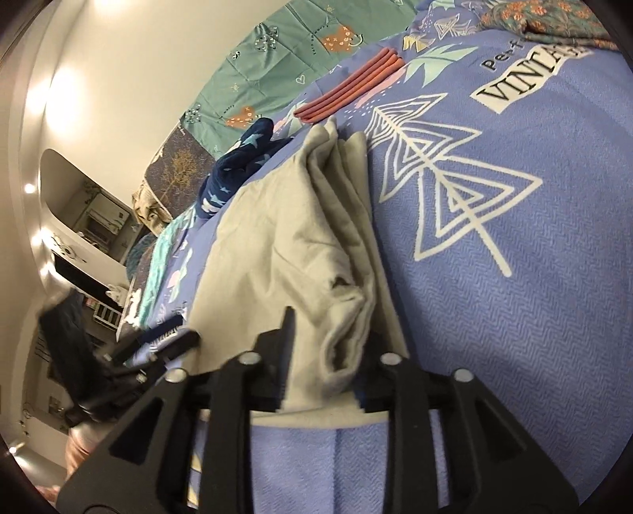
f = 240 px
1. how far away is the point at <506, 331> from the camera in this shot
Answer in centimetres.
Approximately 7.3 centimetres.
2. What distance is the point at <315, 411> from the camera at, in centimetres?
Roughly 9.7 centimetres from the viewpoint.
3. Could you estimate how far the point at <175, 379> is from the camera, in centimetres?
About 6.1 centimetres from the camera.
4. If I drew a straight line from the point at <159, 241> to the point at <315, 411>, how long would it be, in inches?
About 41.7 inches.
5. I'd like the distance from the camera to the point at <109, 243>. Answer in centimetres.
It's about 293.2 centimetres away.
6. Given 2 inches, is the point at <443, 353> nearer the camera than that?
no
